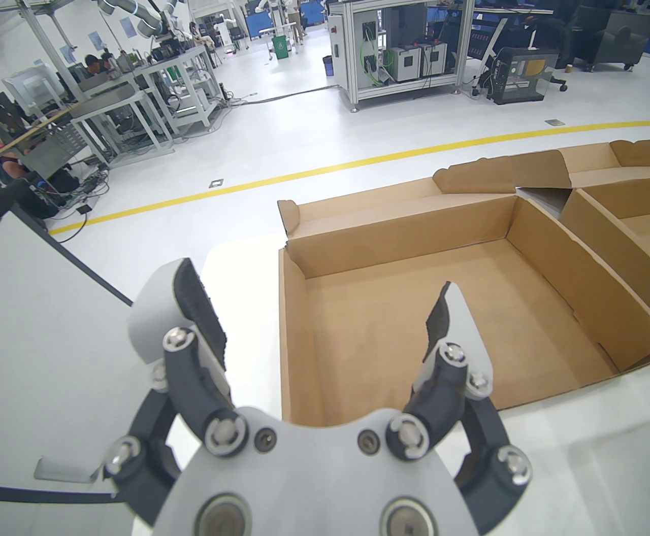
Input: Point (149, 68) and point (391, 296): which is further from the camera?
Output: point (149, 68)
Input: Which of these two is further from the camera: point (184, 276), point (364, 41)?
Output: point (364, 41)
Input: At what distance from the camera does point (199, 76) appear (meters)? Just the number.
Output: 3.40
